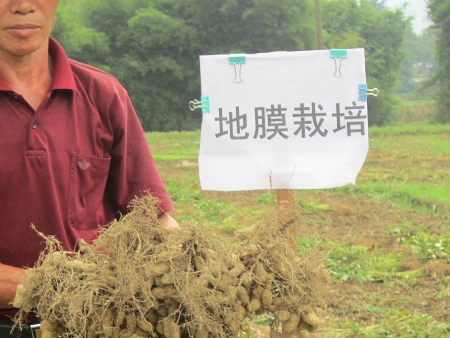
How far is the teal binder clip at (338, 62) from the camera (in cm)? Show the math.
Endpoints: (338, 48), (338, 77)
Actual span ≈ 7.3 cm
Apparent span = 77 − 48 = 29 px
Focal length ≈ 740 px
Distance from the camera = focal length × actual span / apparent span = 740 × 7.3 / 29 = 186.3 cm
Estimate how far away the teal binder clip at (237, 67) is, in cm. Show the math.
Endpoints: (236, 53), (238, 82)
Actual span ≈ 7.4 cm
Apparent span = √((238 − 236)² + (82 − 53)²) = 29 px
Distance from the camera = focal length × actual span / apparent span = 740 × 7.4 / 29 = 188.8 cm
